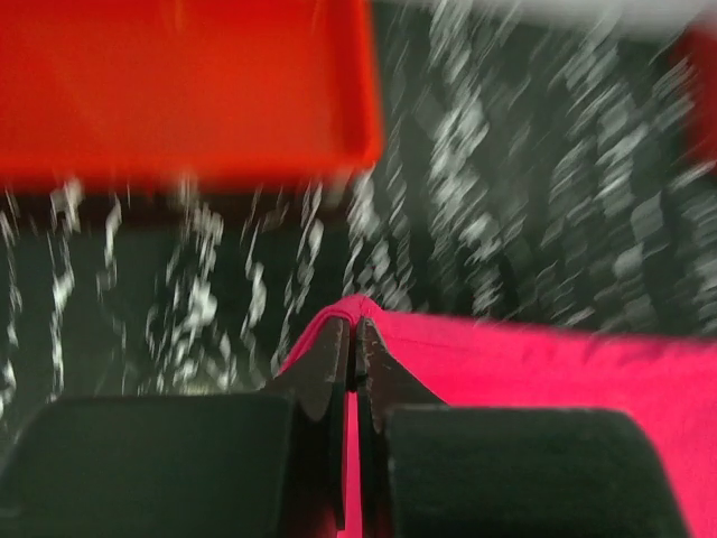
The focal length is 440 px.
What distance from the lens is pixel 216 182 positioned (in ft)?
1.46

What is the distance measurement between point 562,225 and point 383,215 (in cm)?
21.5

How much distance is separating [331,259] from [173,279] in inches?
6.07

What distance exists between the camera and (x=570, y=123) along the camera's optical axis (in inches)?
21.35

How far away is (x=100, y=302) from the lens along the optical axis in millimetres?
402

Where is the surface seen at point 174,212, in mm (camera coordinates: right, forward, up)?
(-185, 432, 60)

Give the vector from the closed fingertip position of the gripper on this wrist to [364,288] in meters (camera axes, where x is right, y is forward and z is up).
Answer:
(0.006, 0.300, 0.003)

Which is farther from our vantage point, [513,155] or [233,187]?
[513,155]

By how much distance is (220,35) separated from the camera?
477 millimetres

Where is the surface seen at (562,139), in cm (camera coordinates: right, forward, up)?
(25.0, 53.5, 16.5)

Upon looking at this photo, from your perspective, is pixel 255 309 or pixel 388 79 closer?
pixel 255 309

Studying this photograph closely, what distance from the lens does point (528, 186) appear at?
51.1cm

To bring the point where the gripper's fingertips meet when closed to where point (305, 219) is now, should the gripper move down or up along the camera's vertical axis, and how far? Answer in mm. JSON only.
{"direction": "up", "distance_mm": 75}

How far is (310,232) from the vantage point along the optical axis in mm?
452

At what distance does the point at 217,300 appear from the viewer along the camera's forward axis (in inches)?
16.56

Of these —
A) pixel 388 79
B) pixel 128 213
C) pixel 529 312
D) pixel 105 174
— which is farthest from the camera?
pixel 388 79

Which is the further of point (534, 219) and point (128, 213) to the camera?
point (534, 219)

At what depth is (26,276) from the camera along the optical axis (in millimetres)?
395

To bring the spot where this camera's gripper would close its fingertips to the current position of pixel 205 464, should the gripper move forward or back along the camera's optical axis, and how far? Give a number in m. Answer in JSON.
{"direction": "back", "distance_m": 0.112}

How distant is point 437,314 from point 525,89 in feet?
1.03

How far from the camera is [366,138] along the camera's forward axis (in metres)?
0.40

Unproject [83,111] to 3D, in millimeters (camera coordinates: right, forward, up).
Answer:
(-278, 434, 162)

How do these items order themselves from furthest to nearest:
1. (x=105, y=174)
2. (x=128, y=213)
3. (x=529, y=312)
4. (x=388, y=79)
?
(x=388, y=79) > (x=529, y=312) > (x=128, y=213) > (x=105, y=174)

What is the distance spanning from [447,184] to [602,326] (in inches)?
9.29

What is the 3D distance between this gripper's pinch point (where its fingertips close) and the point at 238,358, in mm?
293

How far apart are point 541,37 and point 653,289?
13.77 inches

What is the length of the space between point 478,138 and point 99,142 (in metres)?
0.41
